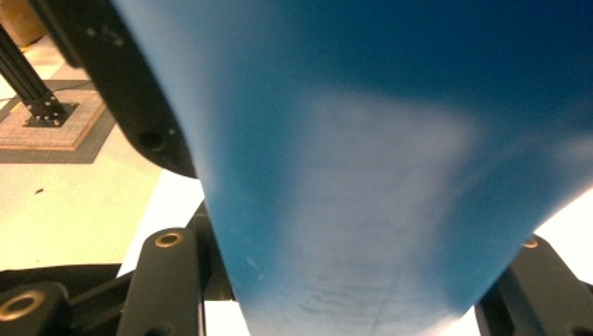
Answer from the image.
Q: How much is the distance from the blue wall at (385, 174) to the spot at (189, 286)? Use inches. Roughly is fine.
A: approx 2 in
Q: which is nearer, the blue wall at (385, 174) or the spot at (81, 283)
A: The blue wall at (385, 174) is nearer.
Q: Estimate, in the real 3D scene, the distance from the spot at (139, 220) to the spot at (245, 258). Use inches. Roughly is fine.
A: roughly 49 in
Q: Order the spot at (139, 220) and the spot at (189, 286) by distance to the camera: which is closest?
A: The spot at (189, 286) is nearer.
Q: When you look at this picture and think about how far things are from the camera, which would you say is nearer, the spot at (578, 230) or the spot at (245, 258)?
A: The spot at (245, 258), it seems.
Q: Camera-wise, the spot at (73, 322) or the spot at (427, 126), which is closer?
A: The nearer one is the spot at (427, 126).
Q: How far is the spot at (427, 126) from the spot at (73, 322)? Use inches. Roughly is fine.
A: It comes to 3 in.
